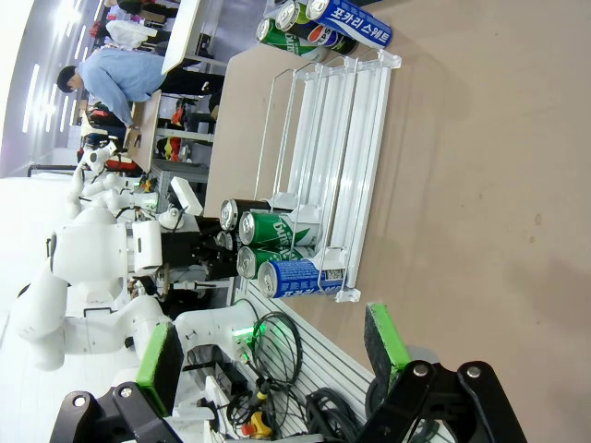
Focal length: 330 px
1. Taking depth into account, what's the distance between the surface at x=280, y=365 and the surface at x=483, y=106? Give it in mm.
Somewhere around 875 millimeters.
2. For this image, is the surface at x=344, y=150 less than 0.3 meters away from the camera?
No
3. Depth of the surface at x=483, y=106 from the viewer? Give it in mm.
Looks like 343 millimeters.
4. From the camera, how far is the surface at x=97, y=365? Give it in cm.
The depth is 223.6 centimeters.
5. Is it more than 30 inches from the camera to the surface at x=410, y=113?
No
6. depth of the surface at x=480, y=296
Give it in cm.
Roughly 34.8 centimeters from the viewpoint.
